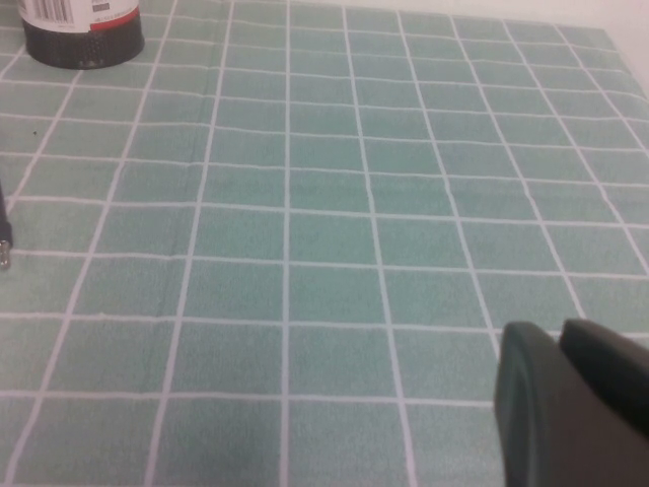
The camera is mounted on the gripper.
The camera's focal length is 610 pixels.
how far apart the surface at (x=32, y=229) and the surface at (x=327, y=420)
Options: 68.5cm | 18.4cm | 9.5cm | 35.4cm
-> 18.4cm
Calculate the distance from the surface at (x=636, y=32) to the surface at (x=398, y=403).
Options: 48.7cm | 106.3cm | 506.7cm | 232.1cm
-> 48.7cm
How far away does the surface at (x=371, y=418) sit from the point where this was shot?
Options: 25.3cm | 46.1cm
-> 25.3cm
